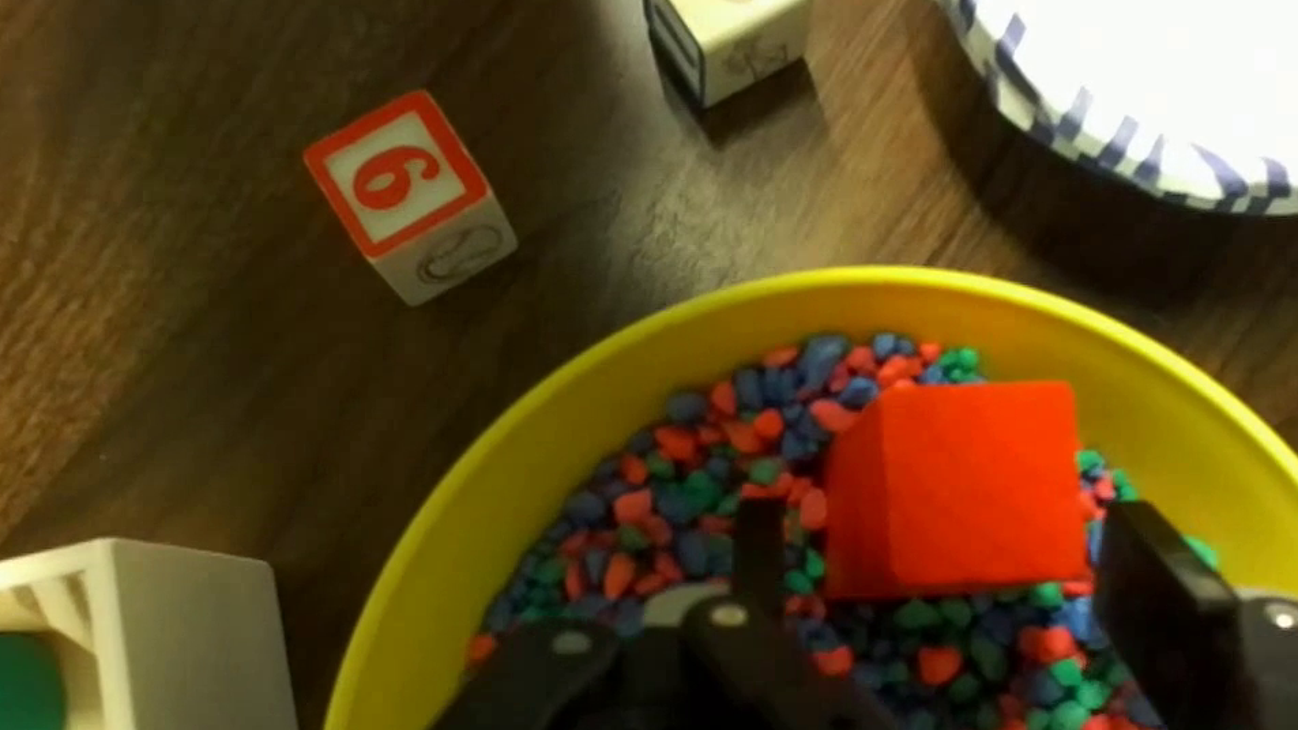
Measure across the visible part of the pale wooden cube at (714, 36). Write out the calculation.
True span ≈ 3.9 cm
Endpoints: (649, 36), (805, 36)
Span in the image = 805 - 649 = 156 px
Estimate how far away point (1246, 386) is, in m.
0.246
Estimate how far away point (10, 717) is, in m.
0.200
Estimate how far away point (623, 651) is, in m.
0.123
